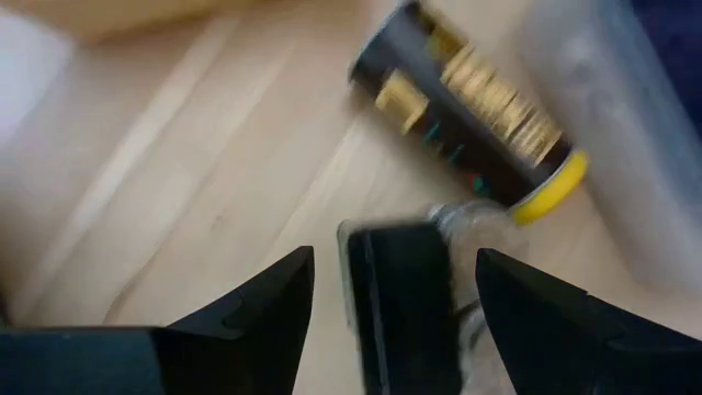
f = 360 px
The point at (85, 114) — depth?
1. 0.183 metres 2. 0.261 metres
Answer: 1.
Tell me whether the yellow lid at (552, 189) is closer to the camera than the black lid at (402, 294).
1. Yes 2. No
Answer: 2.
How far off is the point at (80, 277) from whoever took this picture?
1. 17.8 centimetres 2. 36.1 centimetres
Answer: 1.
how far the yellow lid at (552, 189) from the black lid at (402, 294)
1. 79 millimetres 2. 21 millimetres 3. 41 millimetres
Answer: 1.
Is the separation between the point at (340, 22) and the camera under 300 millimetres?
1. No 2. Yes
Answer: 2.
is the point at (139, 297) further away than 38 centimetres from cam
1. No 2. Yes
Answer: 1.
